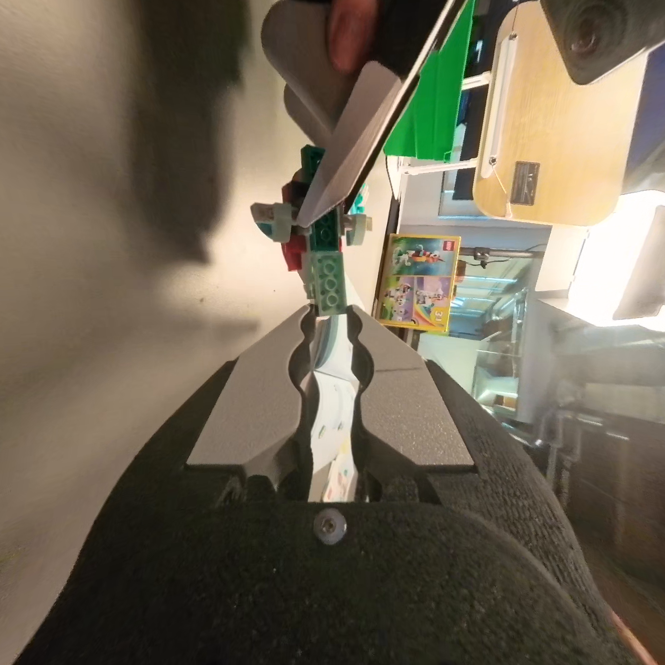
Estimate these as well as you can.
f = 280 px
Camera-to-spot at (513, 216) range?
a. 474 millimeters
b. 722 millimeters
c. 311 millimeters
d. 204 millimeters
a. 474 millimeters

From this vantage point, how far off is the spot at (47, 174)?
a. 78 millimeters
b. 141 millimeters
a. 78 millimeters

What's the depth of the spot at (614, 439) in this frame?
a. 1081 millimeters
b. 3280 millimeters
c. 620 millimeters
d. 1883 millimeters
b. 3280 millimeters

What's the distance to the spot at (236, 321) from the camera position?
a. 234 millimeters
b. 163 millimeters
b. 163 millimeters

